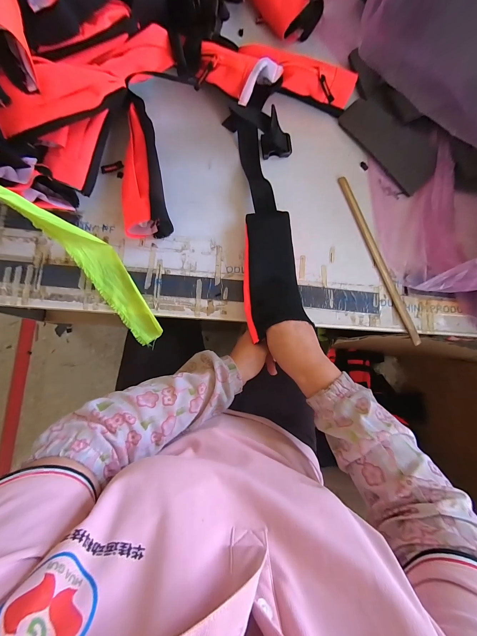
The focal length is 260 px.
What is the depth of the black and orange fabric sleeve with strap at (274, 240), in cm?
44.2
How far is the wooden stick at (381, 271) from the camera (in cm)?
48.1
